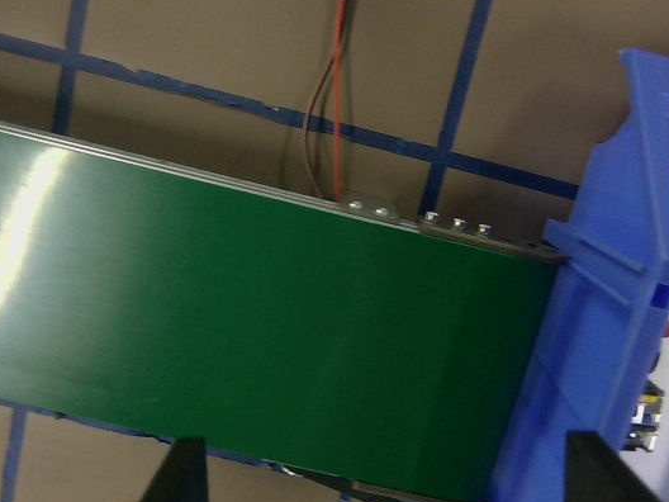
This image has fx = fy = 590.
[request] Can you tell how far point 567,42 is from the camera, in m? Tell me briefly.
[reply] Along the camera's viewing axis, point 567,42 is 0.35 m out.
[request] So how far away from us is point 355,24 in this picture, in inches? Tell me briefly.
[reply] The distance between the lens and point 355,24 is 14 in.
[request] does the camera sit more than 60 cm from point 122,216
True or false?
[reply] false
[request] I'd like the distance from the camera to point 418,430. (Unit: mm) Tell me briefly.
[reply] Point 418,430 lies at roughly 331 mm from the camera.
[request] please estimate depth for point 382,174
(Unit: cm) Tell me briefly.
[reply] Point 382,174 has a depth from the camera of 37 cm.
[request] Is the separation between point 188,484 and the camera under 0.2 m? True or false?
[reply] true
